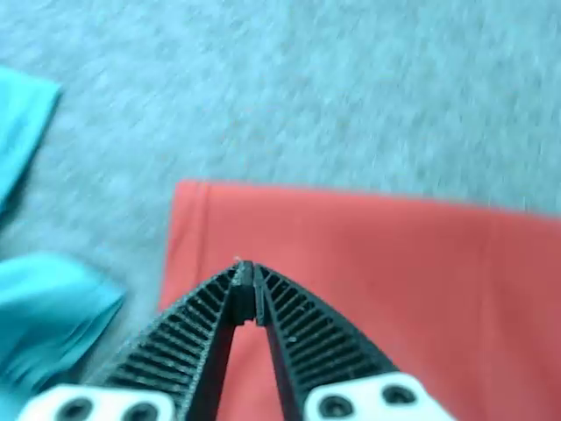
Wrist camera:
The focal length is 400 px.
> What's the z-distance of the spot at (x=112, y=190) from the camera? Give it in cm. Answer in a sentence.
The spot at (x=112, y=190) sits about 21.5 cm away.
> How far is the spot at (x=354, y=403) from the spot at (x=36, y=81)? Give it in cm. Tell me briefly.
Roughly 23.5 cm.
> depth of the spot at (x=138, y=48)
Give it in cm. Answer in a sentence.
I'd estimate 23.4 cm.
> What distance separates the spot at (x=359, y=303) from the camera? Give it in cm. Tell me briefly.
Roughly 20.6 cm.
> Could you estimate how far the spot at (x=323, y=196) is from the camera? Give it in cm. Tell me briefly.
Somewhere near 21.8 cm.
